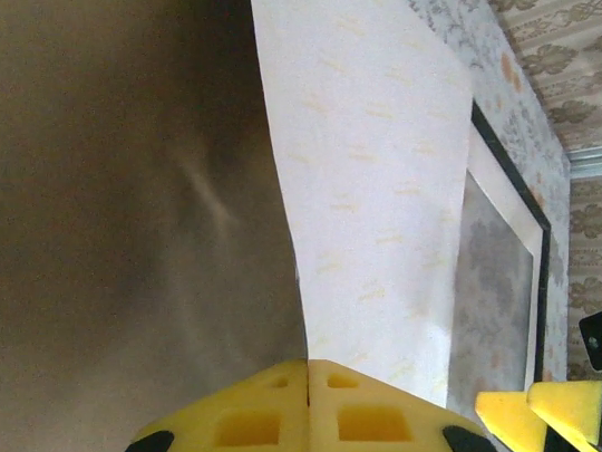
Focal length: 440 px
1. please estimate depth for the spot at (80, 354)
~0.159 meters
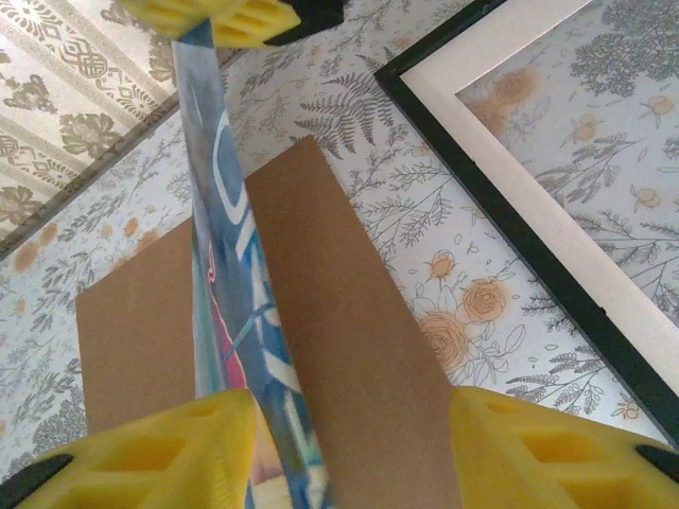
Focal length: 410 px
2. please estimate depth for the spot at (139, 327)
~0.386 meters
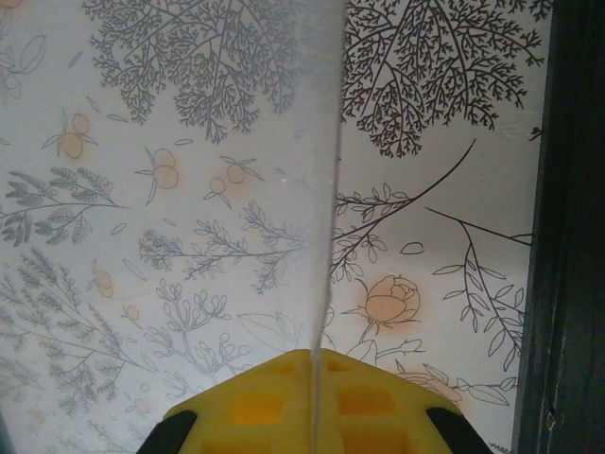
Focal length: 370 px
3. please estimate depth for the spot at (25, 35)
~0.142 meters
